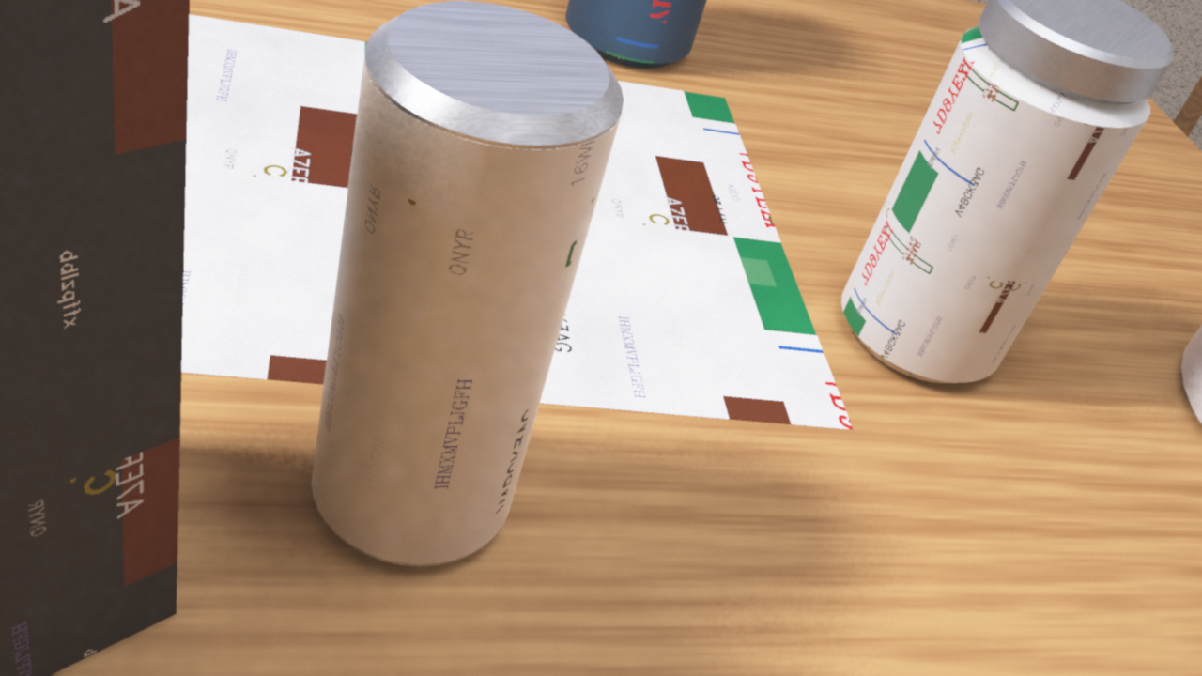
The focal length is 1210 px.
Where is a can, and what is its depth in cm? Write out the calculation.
Pixel: (454, 270)
Edges: (337, 270), (568, 299)
Apparent size = √((568 − 337)² + (299 − 270)²) = 233 px
Physical size ≈ 5.1 cm
Depth = focal length × physical size ÷ apparent size = 1210 × 5.1 ÷ 233 = 26.5 cm
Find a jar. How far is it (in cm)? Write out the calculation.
Pixel: (1001, 181)
Edges: (918, 131), (1081, 228)
Apparent size = √((1081 − 918)² + (228 − 131)²) = 190 px
Physical size ≈ 5.9 cm
Depth = focal length × physical size ÷ apparent size = 1210 × 5.9 ÷ 190 = 37.6 cm
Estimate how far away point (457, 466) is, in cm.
28.2
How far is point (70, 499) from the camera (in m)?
0.233
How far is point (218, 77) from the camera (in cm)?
46.0
